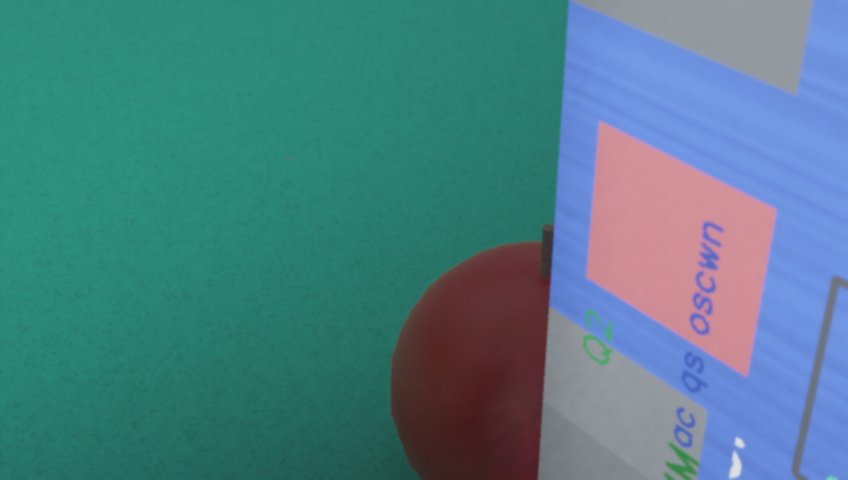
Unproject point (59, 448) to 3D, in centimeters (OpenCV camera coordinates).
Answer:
(-8.0, 4.6, 27.7)

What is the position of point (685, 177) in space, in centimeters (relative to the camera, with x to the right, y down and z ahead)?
(2.8, -0.7, 13.7)

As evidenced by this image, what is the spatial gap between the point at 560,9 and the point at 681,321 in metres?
0.357

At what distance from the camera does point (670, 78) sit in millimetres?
134

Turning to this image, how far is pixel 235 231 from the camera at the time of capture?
1.156 feet

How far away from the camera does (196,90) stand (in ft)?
1.404

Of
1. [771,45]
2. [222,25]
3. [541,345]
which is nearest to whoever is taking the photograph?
[771,45]

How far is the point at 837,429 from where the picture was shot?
0.132 m

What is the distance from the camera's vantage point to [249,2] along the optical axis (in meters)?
0.494

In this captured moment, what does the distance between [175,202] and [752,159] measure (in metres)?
0.260

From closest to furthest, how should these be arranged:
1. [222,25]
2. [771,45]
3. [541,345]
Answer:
[771,45], [541,345], [222,25]

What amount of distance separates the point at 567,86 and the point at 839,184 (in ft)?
0.122

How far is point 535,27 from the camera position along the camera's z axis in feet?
1.551

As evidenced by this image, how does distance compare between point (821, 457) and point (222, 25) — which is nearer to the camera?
point (821, 457)

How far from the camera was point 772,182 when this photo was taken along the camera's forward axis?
0.127 m

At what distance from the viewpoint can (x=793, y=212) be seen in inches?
4.98

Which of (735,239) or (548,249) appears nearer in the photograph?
(735,239)

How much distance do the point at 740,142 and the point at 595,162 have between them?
0.023m

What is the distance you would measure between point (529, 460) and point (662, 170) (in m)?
0.097

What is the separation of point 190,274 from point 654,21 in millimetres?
222

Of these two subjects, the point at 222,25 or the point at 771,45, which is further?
the point at 222,25

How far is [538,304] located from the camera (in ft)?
0.753

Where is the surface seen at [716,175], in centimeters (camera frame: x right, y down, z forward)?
(3.1, -0.7, 13.3)
